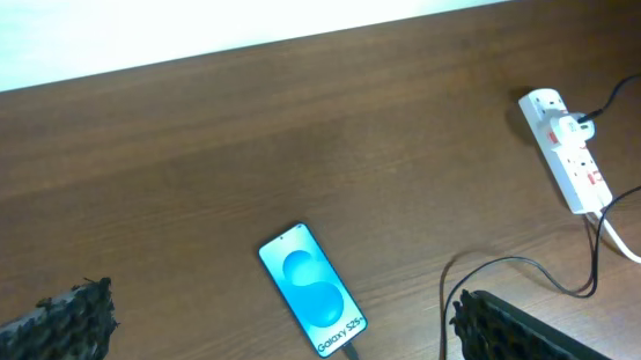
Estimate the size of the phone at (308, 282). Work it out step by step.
Physical size ≈ 15.7 cm
Opposite edges: (279, 236), (346, 343)
Apparent size = √((346 − 279)² + (343 − 236)²) = 126 px
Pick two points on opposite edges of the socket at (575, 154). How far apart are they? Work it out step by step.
Physical size ≈ 20.6 cm
Opposite edges: (543, 89), (601, 207)
Apparent size = √((601 − 543)² + (207 − 89)²) = 131 px
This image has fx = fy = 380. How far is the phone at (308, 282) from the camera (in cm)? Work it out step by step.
Depth = focal length × physical size / apparent size = 380 × 15.7 / 126 = 47.3 cm
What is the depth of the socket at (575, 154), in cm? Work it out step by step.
Depth = focal length × physical size / apparent size = 380 × 20.6 / 131 = 59.8 cm
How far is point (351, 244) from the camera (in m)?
0.513
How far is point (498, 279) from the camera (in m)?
0.532
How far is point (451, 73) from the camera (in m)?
0.629
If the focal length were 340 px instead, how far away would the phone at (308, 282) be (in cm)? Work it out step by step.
Depth = focal length × physical size / apparent size = 340 × 15.7 / 126 = 42.4 cm
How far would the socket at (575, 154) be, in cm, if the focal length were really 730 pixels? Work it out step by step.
Depth = focal length × physical size / apparent size = 730 × 20.6 / 131 = 114.8 cm
